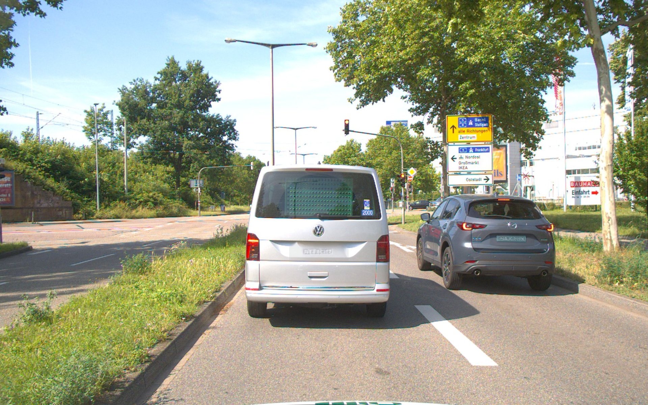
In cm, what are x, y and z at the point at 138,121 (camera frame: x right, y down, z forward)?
(-2634, -1027, 7524)

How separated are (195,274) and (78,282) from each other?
3403 millimetres

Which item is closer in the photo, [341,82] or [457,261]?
[457,261]

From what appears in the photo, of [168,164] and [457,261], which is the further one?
[168,164]

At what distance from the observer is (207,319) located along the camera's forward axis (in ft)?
22.0

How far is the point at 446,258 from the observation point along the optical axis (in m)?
9.95

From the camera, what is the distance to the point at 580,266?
11065 millimetres

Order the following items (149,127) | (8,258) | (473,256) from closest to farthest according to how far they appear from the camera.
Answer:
(473,256) < (8,258) < (149,127)

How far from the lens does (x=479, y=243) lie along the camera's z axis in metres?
8.94

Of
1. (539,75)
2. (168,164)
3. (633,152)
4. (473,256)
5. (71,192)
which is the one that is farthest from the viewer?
(168,164)

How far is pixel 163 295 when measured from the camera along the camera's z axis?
6861 millimetres

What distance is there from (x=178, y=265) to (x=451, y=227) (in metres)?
4.96

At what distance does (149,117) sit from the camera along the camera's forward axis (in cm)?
7816

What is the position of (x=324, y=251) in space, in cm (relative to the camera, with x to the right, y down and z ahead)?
(-5, 61, 655)

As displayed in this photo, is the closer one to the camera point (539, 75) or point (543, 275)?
point (543, 275)

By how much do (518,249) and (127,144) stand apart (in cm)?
6034

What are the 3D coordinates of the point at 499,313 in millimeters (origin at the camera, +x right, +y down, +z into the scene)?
(2380, 1530, 7631)

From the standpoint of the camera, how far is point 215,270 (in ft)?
32.4

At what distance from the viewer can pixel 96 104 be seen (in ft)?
165

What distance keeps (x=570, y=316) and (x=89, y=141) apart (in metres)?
63.5

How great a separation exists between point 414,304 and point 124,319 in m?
4.15

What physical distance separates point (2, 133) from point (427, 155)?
1619 inches

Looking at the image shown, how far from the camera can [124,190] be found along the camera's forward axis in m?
56.9
